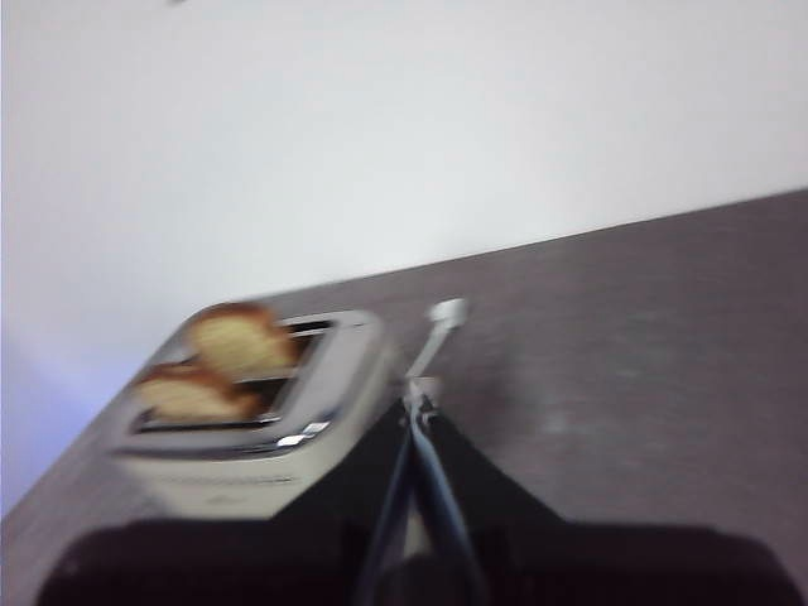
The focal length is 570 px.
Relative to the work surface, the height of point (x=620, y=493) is 0 millimetres.
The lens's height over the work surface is 411 millimetres.
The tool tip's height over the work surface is 325 millimetres.
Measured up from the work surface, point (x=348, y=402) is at 171 millimetres.
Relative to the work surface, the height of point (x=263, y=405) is 179 millimetres.
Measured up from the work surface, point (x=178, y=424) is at 181 millimetres.
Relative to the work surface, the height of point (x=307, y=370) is 181 millimetres.
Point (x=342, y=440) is 156 millimetres above the work surface.
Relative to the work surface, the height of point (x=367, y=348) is 178 millimetres.
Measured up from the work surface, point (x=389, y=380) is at 144 millimetres.
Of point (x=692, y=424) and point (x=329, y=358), point (x=329, y=358) is higher.
